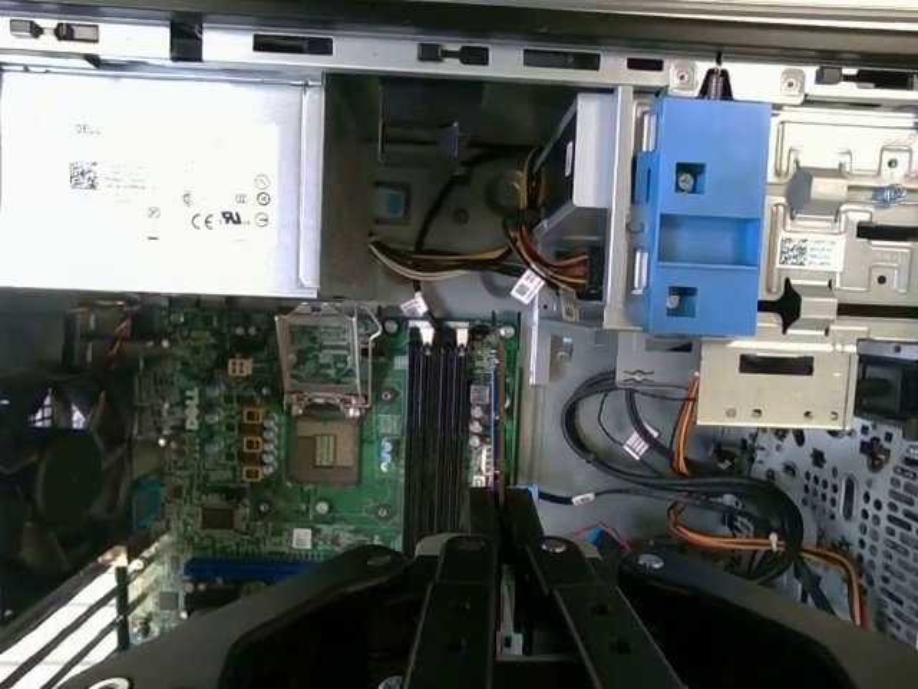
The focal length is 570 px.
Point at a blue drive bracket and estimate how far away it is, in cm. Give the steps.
Location: (699, 183)
Edge pixels: (688, 333), (706, 101)
Size in pixels = √((706 − 688)² + (333 − 101)²) = 233 px
Actual size ≈ 8.0 cm
Distance from the camera = focal length × actual size ÷ size in pixels = 570 × 8.0 ÷ 233 = 19.6 cm
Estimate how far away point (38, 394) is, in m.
0.234
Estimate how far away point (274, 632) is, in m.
0.087
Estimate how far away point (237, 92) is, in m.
0.201
